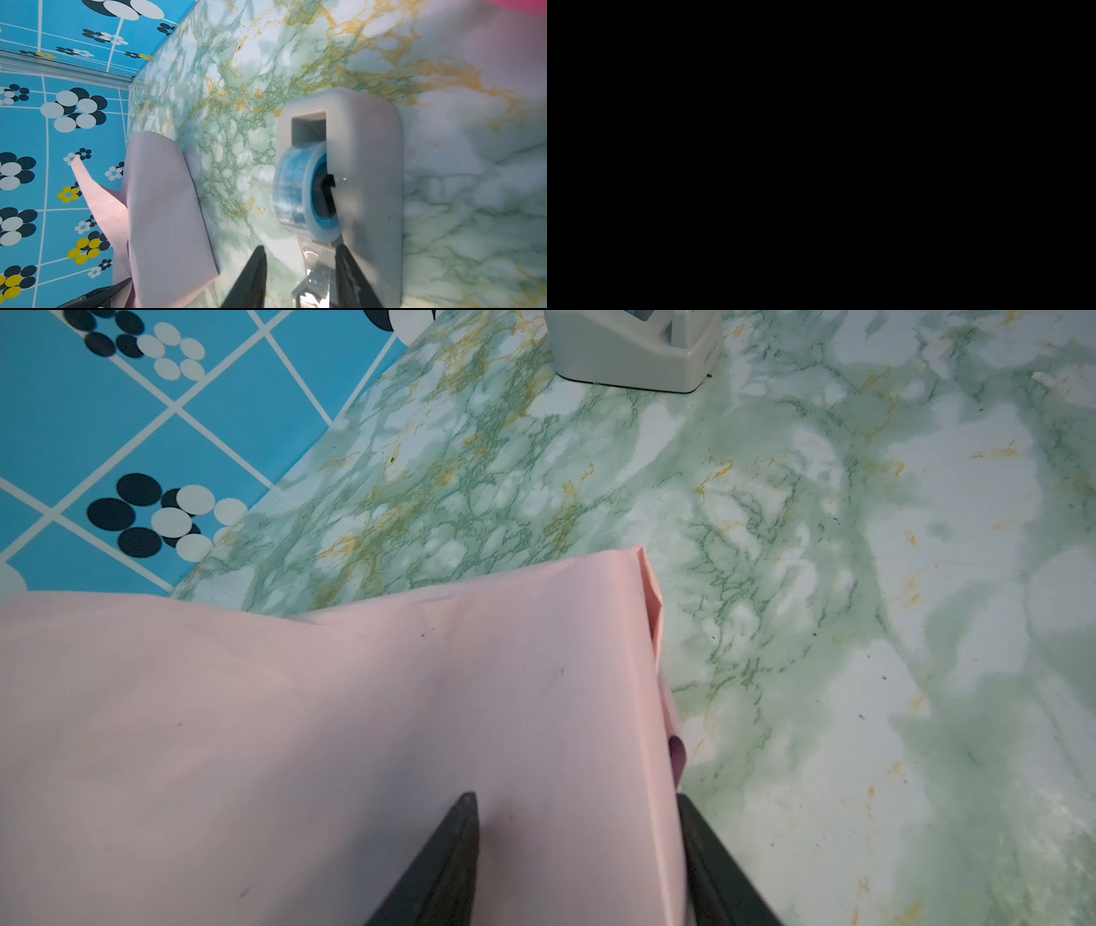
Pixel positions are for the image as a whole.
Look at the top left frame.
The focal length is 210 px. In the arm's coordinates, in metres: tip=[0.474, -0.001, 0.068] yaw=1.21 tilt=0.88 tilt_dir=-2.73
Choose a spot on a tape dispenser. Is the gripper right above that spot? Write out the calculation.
Tape dispenser: at (371, 150)
Where the gripper would land: (353, 227)
Offset right in the image ≈ 0.028 m
Offset up in the image ≈ 0.045 m
Image right, in the arm's axes = (cos(yaw), sin(yaw)) = (cos(1.21), sin(1.21)) = (0.353, 0.936)
Image up, in the arm's axes = (-sin(yaw), cos(yaw)) = (-0.936, 0.353)
Move = offset right × image right + offset up × image up = 0.028 × (0.353, 0.936) + 0.045 × (-0.936, 0.353) = (-0.032, 0.042) m
Goal = tip + move = (0.474, -0.001) + (-0.032, 0.042) = (0.442, 0.041) m
Distance to move = √((-0.032)² + 0.042²) = 0.053 m
Lined up (within 0.02 m)? 0.053 ≥ 0.02, so no
